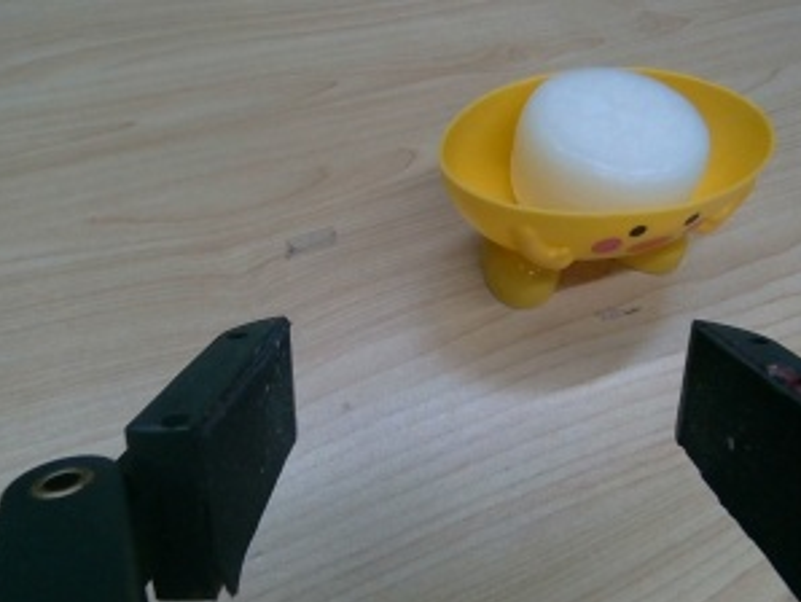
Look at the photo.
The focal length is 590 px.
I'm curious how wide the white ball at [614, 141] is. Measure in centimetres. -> ~6.3cm
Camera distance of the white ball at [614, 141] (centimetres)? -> ~18.6cm
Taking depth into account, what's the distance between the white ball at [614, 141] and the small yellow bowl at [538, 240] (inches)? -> ~1.6in
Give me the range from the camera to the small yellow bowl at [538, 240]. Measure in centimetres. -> ~18.8cm
